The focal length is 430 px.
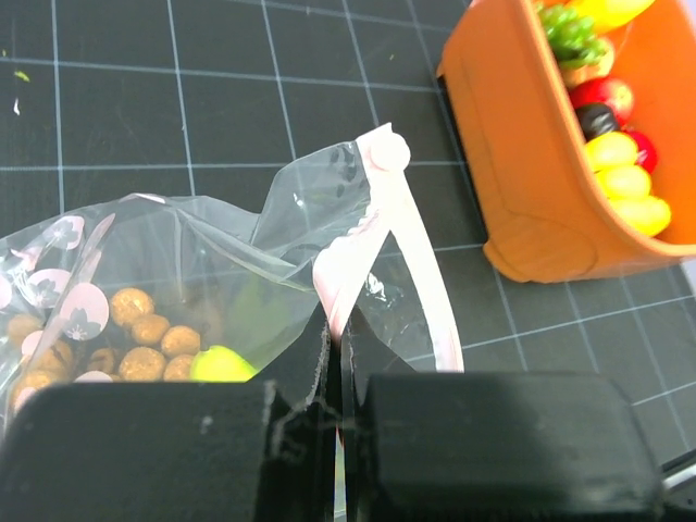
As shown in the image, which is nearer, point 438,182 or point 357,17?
point 438,182

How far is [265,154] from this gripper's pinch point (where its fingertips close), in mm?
319

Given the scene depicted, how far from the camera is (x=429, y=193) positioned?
49.2cm

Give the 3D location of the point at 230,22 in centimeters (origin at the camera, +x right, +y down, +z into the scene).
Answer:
(-13.2, -26.7, 46.8)

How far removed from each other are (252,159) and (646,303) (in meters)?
0.542

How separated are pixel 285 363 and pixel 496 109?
16.97 inches

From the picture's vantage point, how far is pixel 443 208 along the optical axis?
0.492 m

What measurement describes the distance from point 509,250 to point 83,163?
41.7 centimetres

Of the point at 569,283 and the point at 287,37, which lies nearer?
the point at 287,37

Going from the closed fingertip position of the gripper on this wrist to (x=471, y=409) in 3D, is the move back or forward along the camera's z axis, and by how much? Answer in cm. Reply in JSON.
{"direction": "back", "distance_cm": 11.6}

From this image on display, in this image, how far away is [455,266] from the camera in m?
0.472

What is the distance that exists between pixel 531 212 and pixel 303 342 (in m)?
0.361

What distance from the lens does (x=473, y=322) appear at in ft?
1.499

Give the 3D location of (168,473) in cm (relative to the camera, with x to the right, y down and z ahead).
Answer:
(-1.3, 1.5, 3.0)

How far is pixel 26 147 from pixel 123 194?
83 mm

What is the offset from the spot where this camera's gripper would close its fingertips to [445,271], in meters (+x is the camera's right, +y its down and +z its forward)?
(0.108, -0.010, 0.316)

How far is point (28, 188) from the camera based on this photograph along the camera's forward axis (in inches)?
13.43

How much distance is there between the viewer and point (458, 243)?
48.4 cm

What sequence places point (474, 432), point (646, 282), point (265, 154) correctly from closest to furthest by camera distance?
point (474, 432) → point (265, 154) → point (646, 282)

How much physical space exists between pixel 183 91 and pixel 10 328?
25.9 centimetres

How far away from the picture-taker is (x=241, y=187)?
0.409m

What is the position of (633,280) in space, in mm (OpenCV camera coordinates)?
(388, 23, 577)

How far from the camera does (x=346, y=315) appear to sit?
0.117m

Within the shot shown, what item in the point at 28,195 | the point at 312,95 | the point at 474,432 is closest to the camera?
the point at 474,432

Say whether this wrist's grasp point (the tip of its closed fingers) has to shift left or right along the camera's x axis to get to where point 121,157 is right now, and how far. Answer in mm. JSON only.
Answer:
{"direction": "left", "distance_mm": 199}

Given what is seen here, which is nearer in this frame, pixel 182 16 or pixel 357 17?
pixel 182 16

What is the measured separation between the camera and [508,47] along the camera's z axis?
41.9 centimetres
